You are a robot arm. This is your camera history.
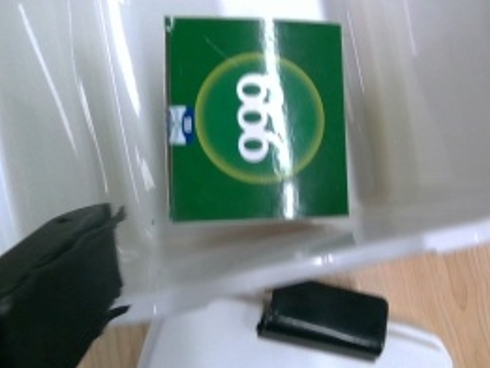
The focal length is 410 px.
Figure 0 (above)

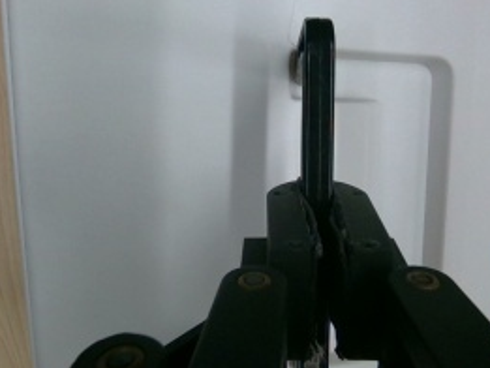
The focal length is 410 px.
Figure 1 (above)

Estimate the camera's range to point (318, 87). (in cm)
9.5

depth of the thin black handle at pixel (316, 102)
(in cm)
9.5

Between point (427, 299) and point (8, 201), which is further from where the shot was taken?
point (8, 201)

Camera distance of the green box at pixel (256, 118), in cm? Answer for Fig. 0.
17.2

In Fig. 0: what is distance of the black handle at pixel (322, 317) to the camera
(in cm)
21.1

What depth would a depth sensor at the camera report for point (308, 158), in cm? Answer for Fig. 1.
9.9

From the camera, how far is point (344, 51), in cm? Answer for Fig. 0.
25.8

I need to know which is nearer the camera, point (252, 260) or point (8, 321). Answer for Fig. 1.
point (252, 260)

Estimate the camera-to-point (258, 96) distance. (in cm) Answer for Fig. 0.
17.3

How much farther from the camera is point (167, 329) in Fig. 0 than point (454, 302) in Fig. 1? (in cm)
15.3

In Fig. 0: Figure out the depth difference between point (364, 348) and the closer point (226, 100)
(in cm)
4.0

